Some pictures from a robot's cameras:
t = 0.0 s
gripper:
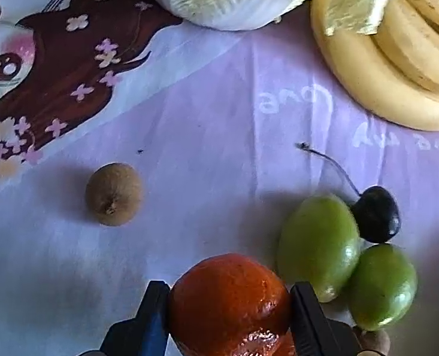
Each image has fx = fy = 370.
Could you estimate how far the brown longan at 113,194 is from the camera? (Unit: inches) 5.8 inches
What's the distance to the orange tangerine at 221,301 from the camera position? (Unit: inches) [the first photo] 4.0 inches
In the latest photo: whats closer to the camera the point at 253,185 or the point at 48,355 The point at 48,355
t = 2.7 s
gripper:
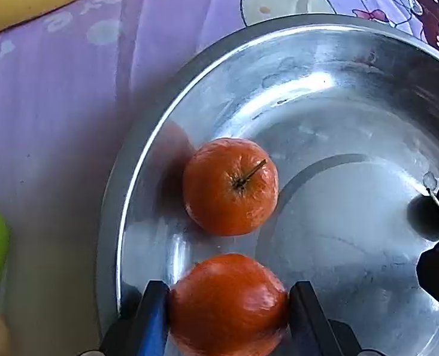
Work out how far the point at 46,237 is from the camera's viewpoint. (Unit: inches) 5.4 inches
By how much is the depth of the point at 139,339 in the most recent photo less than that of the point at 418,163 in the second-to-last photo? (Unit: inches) 5.7 inches
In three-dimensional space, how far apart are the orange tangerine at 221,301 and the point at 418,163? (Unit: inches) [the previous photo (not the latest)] 7.6 inches
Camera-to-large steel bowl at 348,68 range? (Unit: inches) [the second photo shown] 6.8 inches
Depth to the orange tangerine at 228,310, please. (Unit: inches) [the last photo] 4.0 inches
